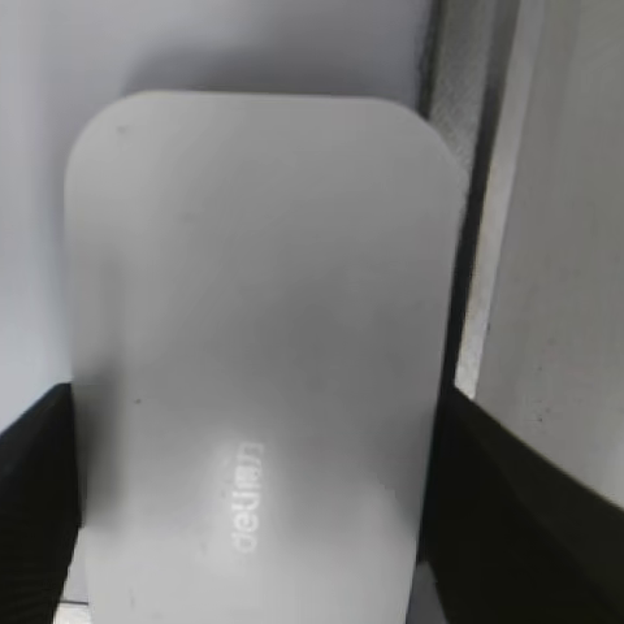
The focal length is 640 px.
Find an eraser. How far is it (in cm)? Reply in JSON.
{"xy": [251, 259], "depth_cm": 9.8}
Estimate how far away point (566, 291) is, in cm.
14.5
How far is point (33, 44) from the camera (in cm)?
13.2
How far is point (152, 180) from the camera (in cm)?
9.6
